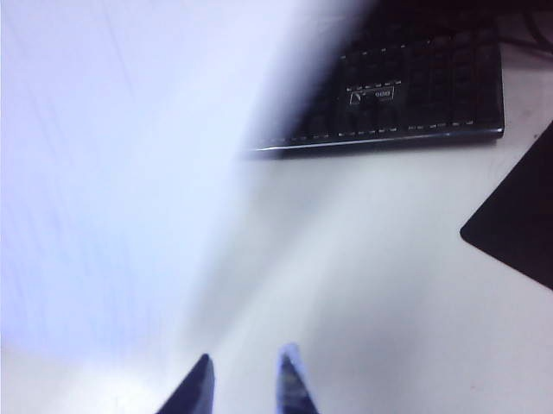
What's the distance from my viewpoint to the point at (x=295, y=78)?
a) 29.5 centimeters
b) 42.3 centimeters
b
Which one's further back, the point at (x=189, y=367) or the point at (x=305, y=210)?
a) the point at (x=189, y=367)
b) the point at (x=305, y=210)
b
The point at (x=295, y=78) to the point at (x=305, y=210), how far?
a) 14.8 centimeters
b) 51.2 centimeters
c) 27.5 centimeters
a
What's the depth to the point at (x=379, y=186)?
a) 36.5 centimeters
b) 58.1 centimeters
a
How do the point at (x=313, y=44) and the point at (x=515, y=190) compare, which is closer to the camera?
a) the point at (x=313, y=44)
b) the point at (x=515, y=190)
b
How distant is the point at (x=370, y=286) from the point at (x=189, y=367)?
a) 26.9 centimeters
b) 72.6 centimeters
c) 44.2 centimeters
d) 16.4 centimeters
d
Let me know the depth of the point at (x=370, y=286).
a) 50.0 centimeters
b) 31.5 centimeters
c) 79.2 centimeters
b
